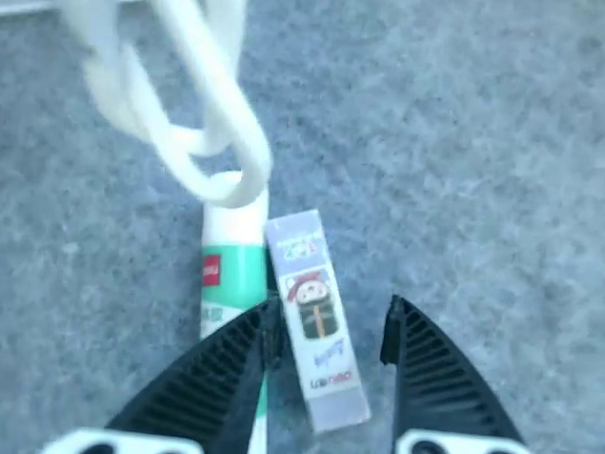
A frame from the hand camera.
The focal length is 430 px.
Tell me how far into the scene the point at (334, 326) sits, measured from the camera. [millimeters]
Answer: 126 millimeters
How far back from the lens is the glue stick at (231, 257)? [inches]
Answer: 5.3 inches
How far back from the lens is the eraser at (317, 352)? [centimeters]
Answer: 12.5 centimeters
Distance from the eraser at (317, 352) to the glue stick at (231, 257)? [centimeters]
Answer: 3.9 centimeters
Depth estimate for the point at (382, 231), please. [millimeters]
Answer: 141 millimeters
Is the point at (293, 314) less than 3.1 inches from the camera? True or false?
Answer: False
